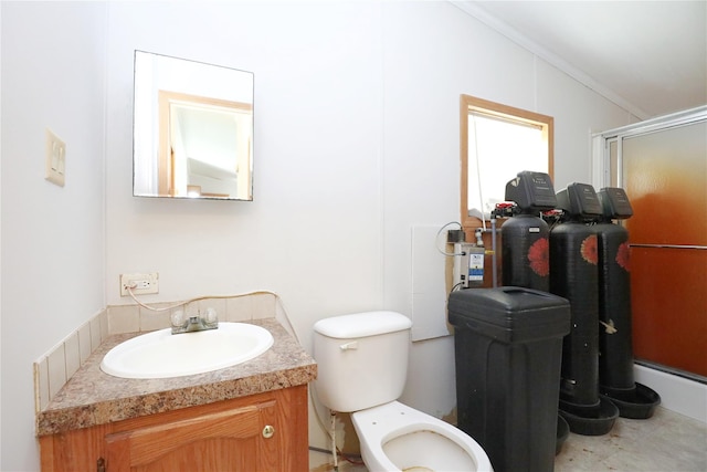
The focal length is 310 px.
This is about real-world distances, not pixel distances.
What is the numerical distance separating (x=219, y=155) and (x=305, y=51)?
698 millimetres

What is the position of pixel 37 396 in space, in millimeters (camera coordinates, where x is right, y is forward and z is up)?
(-691, 673, -350)

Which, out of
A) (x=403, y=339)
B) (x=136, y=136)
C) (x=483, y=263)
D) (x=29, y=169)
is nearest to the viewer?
(x=29, y=169)

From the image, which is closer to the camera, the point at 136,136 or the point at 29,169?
the point at 29,169

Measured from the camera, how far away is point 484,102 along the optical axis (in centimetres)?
204

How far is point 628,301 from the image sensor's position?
200 centimetres

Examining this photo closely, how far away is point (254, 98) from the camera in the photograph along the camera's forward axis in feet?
4.67

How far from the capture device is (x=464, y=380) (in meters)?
1.53

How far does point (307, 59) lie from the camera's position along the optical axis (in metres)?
1.54

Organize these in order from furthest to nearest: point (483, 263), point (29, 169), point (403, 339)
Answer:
point (483, 263) → point (403, 339) → point (29, 169)

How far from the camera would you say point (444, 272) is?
1.88 meters

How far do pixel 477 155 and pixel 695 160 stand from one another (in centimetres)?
143

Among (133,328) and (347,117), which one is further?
(347,117)

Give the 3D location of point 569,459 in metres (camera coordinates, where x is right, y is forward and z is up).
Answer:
(1.13, 1.61, -1.17)

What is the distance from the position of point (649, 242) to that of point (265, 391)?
9.33 ft

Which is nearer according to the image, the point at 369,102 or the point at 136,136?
the point at 136,136

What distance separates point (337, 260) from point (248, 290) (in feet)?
1.50

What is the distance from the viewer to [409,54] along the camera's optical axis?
1803 mm

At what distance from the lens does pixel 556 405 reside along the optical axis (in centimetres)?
135

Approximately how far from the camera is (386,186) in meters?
1.72

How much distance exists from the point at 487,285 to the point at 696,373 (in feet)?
4.86

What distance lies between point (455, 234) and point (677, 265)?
1.66 metres

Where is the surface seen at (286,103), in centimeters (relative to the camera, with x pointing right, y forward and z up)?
(-32, 150, 64)
